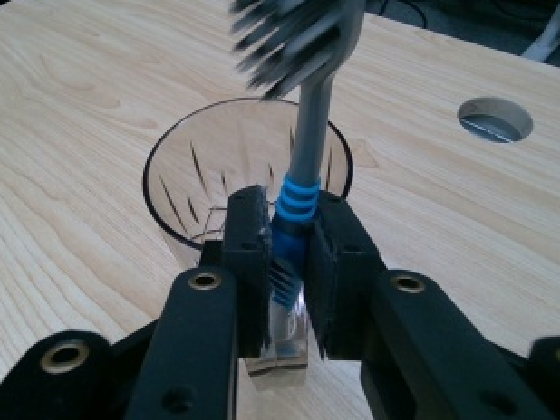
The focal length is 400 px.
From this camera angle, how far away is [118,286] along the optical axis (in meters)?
0.23

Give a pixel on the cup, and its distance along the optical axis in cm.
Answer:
[247, 169], 19.4 cm

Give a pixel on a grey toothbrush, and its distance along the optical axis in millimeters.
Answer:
(307, 118), 83 millimeters

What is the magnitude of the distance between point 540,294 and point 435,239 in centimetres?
5.7

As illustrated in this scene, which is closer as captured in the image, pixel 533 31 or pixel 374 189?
pixel 374 189

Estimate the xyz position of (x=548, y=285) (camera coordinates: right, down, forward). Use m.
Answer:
(0.142, 0.040, 0.220)

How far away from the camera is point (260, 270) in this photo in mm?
79

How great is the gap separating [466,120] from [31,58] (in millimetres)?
416

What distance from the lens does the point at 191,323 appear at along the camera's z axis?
61 mm

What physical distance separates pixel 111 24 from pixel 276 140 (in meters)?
0.34

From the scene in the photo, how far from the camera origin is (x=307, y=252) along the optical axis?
0.319ft

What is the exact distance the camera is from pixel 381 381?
0.240ft

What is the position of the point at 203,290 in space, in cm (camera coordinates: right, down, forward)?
(-1.4, 1.4, 6.9)

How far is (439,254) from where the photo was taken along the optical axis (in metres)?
0.23

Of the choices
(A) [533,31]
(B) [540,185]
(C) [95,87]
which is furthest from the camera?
(A) [533,31]

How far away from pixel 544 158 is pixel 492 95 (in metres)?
0.07

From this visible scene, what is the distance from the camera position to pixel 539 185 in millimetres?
260

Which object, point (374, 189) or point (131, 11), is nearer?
point (374, 189)

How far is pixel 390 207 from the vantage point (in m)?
0.26
